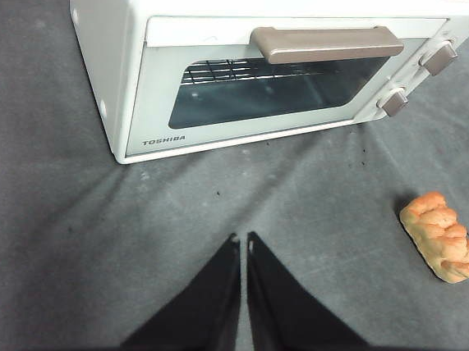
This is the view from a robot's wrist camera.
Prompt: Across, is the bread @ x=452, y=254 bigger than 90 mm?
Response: No.

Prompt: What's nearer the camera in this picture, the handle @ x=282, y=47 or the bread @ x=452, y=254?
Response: The nearer one is the handle.

